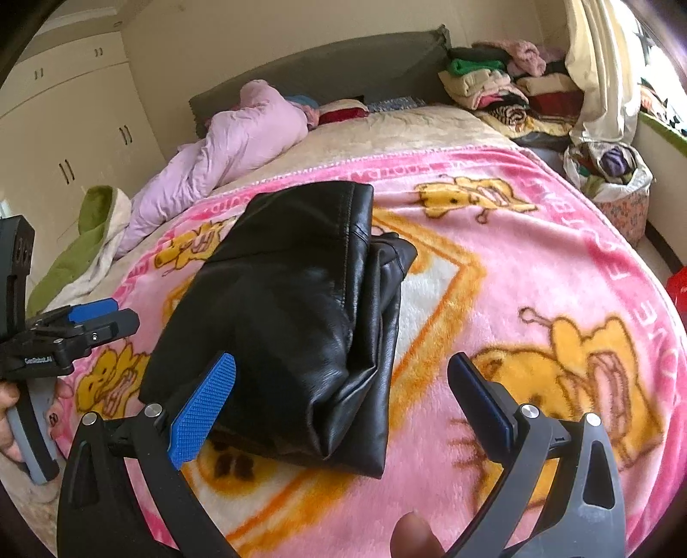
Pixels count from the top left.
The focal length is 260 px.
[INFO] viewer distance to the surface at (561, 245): 252 mm
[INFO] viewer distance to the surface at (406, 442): 164 mm
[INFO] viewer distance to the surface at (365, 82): 1461 mm
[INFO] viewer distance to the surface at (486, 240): 305 mm
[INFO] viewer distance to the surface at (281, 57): 1475 mm
